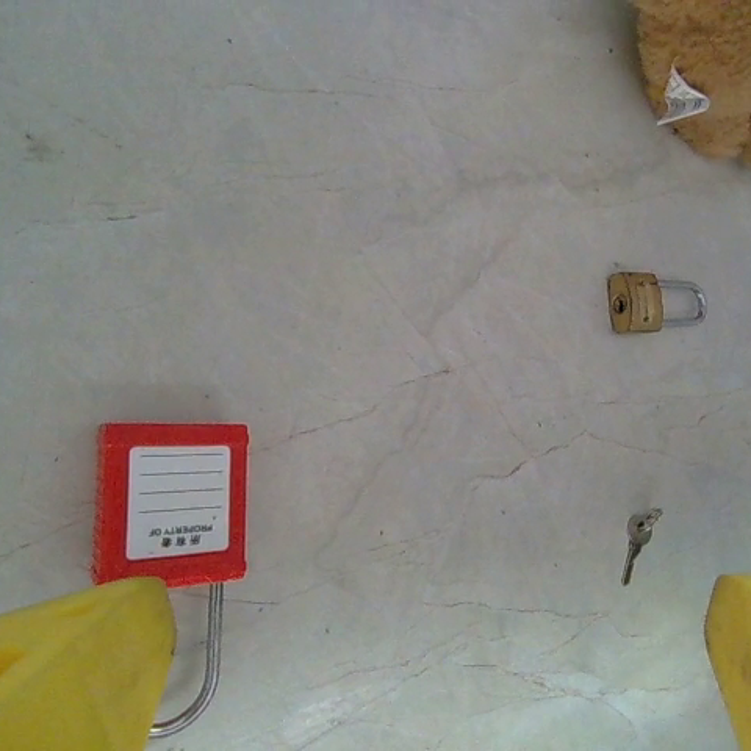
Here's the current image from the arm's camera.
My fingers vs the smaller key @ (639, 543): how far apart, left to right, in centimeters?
Right: 10.1 cm.
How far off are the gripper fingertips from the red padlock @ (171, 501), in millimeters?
105 mm.
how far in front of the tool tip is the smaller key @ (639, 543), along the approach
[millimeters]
168 mm.
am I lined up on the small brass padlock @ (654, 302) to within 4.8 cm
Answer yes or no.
No.
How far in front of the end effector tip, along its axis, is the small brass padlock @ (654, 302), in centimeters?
22.1 cm.
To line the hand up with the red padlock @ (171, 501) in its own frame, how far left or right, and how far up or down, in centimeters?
Left: 7.3 cm, then down: 3.2 cm.
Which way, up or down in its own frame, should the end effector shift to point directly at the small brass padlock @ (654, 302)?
Down.
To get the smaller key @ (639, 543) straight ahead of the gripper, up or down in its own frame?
Down.
